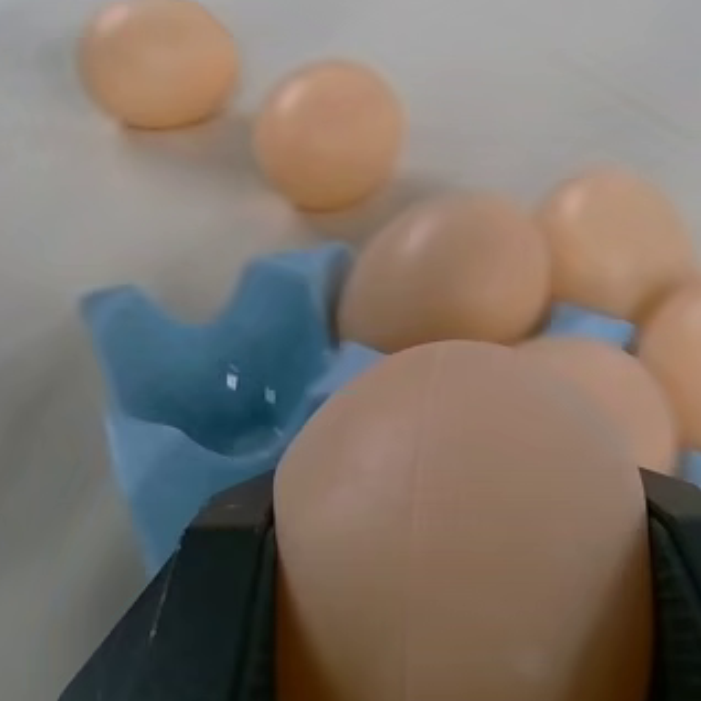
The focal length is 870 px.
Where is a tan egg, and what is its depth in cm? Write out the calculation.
Pixel: (466, 624)
Edge pixels: (281, 597), (650, 592)
Apparent size = √((650 − 281)² + (597 − 592)²) = 369 px
Physical size ≈ 3.2 cm
Depth = focal length × physical size / apparent size = 870 × 3.2 / 369 = 7.5 cm
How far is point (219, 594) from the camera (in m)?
0.07
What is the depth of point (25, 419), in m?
0.20
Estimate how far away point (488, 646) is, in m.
0.07
